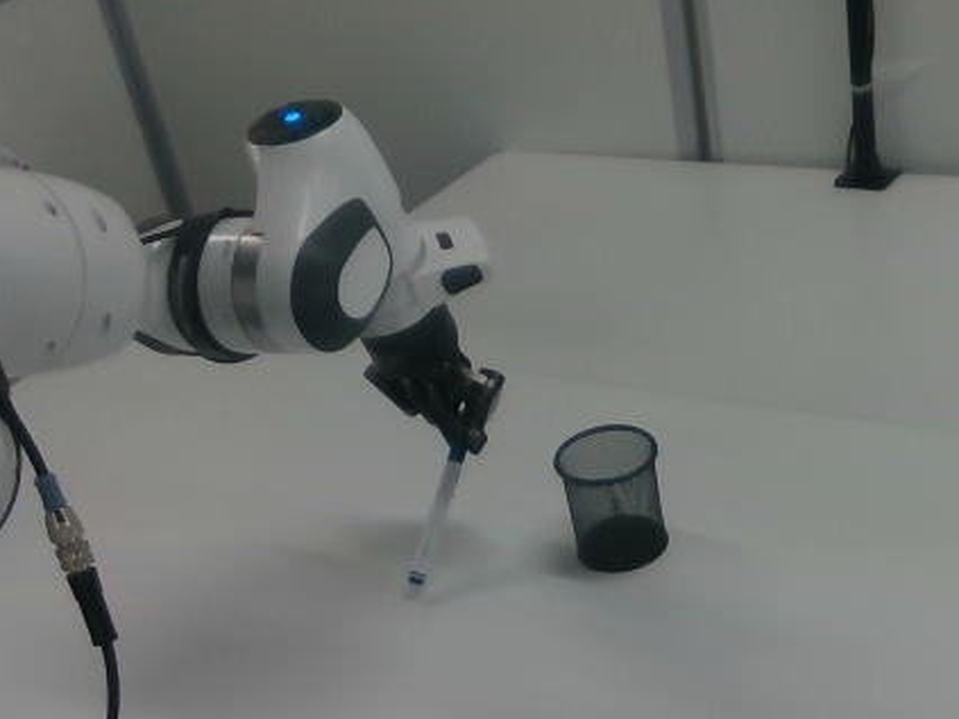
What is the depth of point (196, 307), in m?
0.951
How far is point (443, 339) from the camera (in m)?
1.114
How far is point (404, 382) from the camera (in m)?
1.159
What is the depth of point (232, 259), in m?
0.939
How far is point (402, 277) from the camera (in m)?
1.045
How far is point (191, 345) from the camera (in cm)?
98.3
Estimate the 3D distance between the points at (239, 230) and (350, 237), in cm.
7.7
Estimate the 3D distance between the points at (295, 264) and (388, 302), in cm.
13.2
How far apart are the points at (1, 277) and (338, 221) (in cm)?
31.3
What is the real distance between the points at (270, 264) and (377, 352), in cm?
18.4
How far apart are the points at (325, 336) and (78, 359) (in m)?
0.227
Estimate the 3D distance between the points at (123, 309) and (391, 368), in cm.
37.6
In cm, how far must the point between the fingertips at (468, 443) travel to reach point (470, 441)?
2.6
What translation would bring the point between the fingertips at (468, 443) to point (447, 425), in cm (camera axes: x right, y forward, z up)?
-1.6, -1.8, 1.6
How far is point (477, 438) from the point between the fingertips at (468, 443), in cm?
3.0
